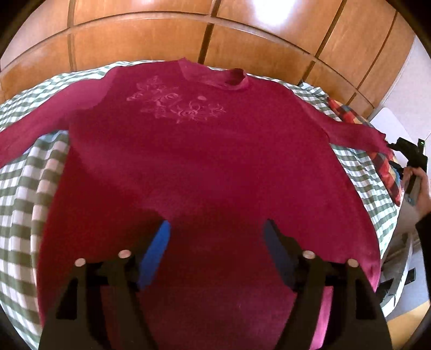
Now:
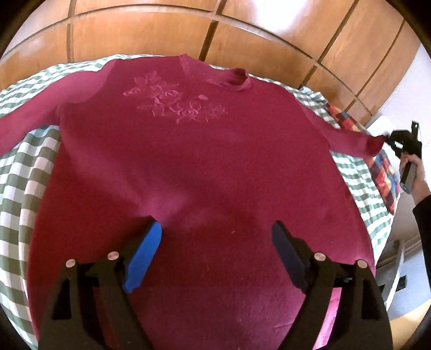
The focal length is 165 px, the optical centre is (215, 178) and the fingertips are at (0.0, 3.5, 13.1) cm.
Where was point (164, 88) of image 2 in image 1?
[164, 92]
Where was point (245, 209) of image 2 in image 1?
[247, 205]
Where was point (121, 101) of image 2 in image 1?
[125, 106]
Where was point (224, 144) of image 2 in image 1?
[224, 142]
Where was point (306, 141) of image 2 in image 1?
[306, 136]
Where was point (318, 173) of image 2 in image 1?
[319, 166]
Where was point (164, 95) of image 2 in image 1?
[165, 98]
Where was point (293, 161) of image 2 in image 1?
[293, 156]
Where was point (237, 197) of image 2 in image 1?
[238, 194]
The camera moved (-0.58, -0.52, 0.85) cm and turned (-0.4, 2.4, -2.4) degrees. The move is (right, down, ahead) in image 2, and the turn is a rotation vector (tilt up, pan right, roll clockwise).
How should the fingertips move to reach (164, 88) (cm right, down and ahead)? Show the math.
In image 1: (164, 92)
Lens distortion: too large to triangulate
Estimated depth ≈ 20.1 cm
Right of the camera ≈ -7.2 cm
Down from the camera ≈ -12.7 cm
From the fingertips = (right, down, depth) - fingertips = (-7.2, -12.7, 20.1) - (0.0, 3.5, 13.1) = (-7.2, -16.2, 7.0) cm
Between the fingers? no
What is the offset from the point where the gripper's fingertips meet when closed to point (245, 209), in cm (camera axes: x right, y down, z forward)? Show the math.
In image 1: (247, 205)
Lens distortion: small
Without the rotation = (247, 205) rotated by (0.4, -2.4, 2.4) degrees = (239, 205)
Disparity in x = 239 - 245 = -6 px, too small to triangulate
Estimated depth ≈ 13.9 cm
Right of the camera = (x - centre x) · depth / focal length = (245 - 215) · 13.9 / 165 = 2.5 cm
Down from the camera = (y - centre y) · depth / focal length = (209 - 178) · 13.9 / 165 = 2.6 cm
From the fingertips = (right, down, depth) - fingertips = (2.5, 2.6, 13.9) - (0.0, 3.5, 13.1) = (2.5, -0.9, 0.8) cm
Between the fingers? maybe
